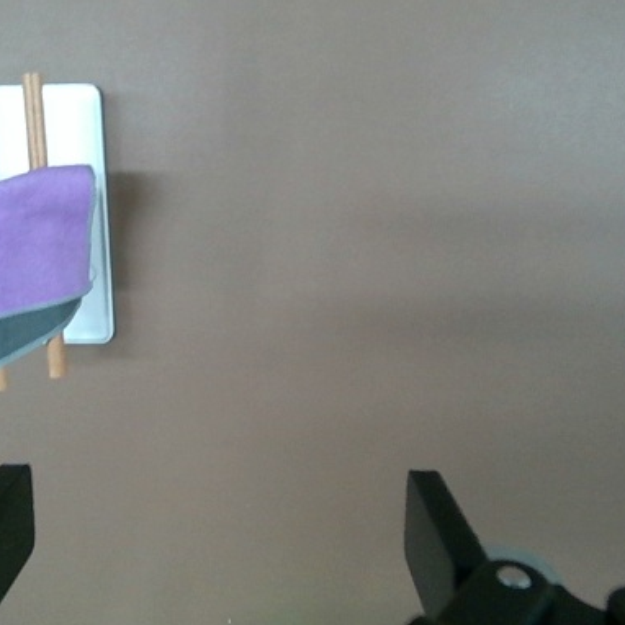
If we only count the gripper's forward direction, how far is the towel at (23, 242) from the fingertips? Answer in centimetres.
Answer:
The towel at (23, 242): 30.4 centimetres.
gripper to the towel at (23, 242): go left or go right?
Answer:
Pretty sure it's left.
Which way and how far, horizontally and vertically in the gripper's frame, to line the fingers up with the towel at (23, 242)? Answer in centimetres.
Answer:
Shift 16.5 centimetres to the left and 5.2 centimetres up.
